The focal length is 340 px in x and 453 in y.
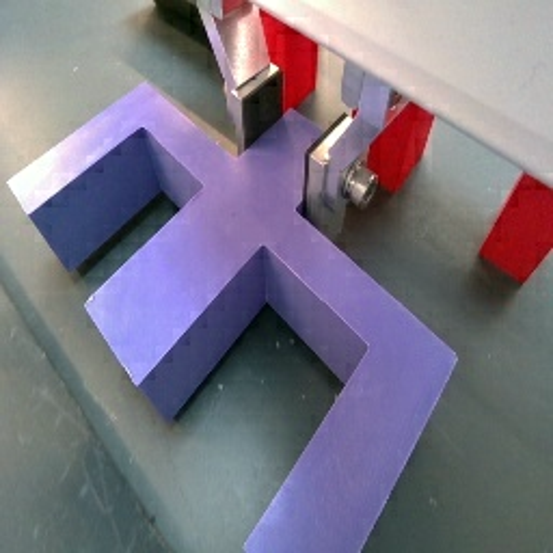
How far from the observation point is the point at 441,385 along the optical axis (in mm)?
96

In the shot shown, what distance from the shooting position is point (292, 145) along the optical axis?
14.2 centimetres

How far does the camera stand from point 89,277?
156 millimetres

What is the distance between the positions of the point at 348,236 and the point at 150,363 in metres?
0.100

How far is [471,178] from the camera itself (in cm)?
17.2

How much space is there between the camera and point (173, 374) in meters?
0.113

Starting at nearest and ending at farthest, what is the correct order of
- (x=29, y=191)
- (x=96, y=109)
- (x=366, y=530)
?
(x=366, y=530) → (x=29, y=191) → (x=96, y=109)

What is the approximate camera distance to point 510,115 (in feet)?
0.192

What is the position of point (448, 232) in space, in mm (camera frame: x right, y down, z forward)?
(84, -16, 159)

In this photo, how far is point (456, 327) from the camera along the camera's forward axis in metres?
0.138

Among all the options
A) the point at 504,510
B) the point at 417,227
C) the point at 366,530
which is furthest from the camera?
the point at 417,227

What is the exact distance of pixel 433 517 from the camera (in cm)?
10.9

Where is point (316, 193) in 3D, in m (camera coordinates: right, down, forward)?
(0.017, -0.023, 0.124)

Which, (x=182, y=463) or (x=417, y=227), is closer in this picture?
(x=182, y=463)

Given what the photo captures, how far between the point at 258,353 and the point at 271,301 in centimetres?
1.7

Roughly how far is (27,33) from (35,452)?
263mm

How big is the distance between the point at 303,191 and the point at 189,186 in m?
0.052

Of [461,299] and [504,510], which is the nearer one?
[504,510]

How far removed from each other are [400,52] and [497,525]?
11.3cm

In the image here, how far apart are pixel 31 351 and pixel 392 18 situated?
14.4 centimetres

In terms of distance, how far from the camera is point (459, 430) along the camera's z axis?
0.395ft

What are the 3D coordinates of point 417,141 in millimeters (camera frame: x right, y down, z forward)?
(71, -49, 162)

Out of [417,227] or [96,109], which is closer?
[417,227]
